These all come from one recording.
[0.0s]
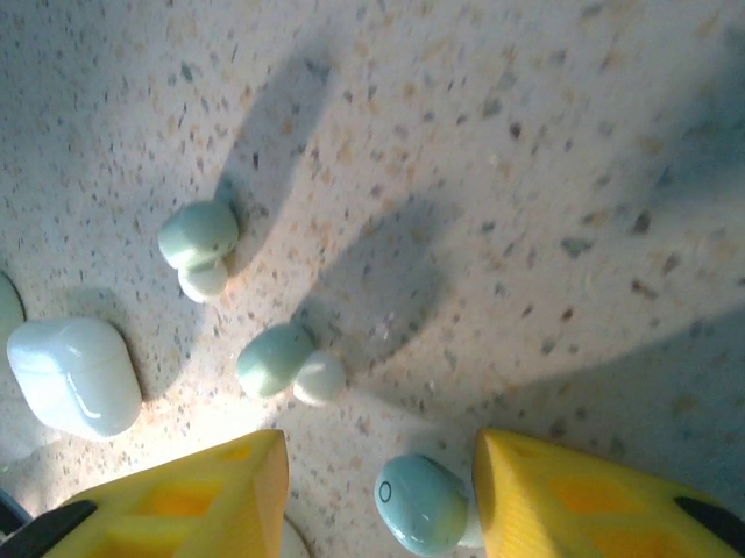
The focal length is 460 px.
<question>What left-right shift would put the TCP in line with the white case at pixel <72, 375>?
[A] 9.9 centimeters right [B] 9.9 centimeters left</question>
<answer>[B]</answer>
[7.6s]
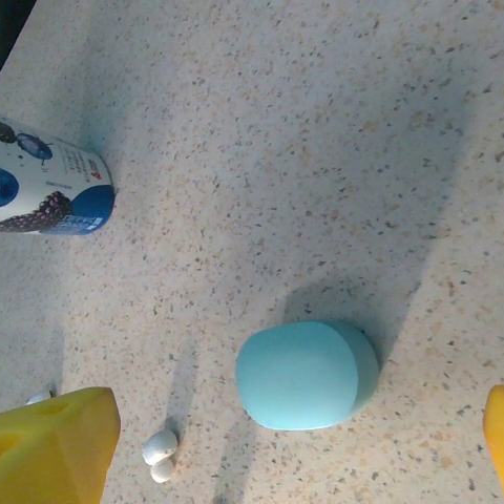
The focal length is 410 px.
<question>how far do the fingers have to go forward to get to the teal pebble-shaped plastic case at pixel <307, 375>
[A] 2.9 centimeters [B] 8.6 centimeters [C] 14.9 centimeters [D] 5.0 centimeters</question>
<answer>[D]</answer>
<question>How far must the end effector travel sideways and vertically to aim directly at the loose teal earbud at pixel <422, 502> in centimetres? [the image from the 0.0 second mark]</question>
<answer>0.8 centimeters right, 0.8 centimeters down</answer>
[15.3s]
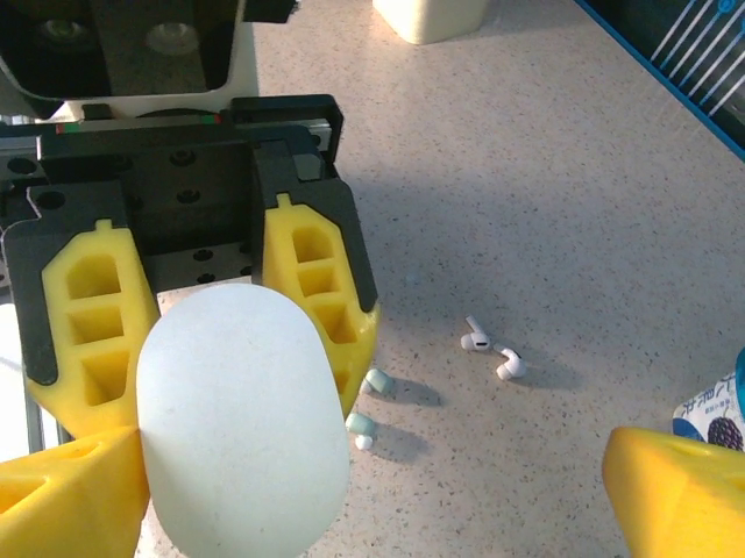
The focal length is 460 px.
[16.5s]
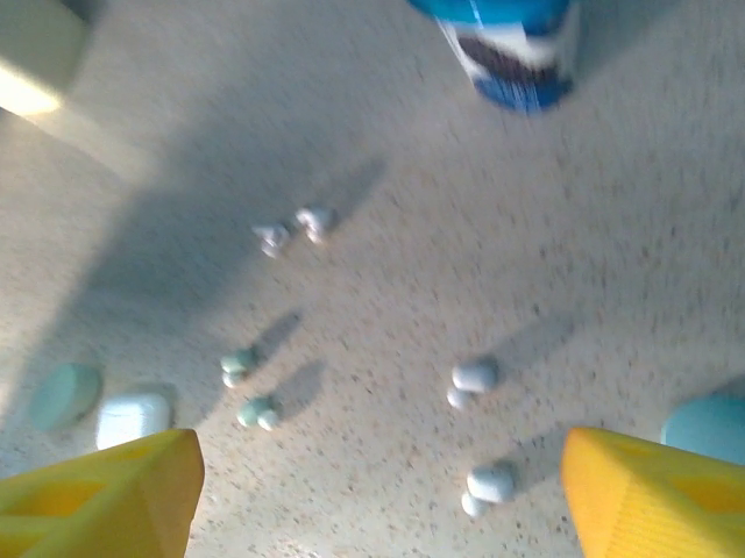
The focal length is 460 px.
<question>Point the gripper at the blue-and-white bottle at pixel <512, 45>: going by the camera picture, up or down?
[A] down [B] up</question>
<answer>[B]</answer>
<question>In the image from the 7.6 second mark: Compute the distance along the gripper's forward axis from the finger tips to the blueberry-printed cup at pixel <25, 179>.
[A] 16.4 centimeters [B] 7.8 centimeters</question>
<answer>[A]</answer>
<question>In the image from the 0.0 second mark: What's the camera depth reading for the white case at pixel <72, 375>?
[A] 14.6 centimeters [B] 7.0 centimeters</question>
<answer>[A]</answer>
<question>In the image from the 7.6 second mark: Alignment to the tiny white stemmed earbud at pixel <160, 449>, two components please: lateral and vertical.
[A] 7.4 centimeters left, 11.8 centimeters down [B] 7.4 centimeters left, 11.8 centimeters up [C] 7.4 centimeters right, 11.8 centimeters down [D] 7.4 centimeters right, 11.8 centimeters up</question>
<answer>[A]</answer>
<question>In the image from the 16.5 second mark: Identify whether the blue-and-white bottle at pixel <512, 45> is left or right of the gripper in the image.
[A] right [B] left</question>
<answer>[A]</answer>
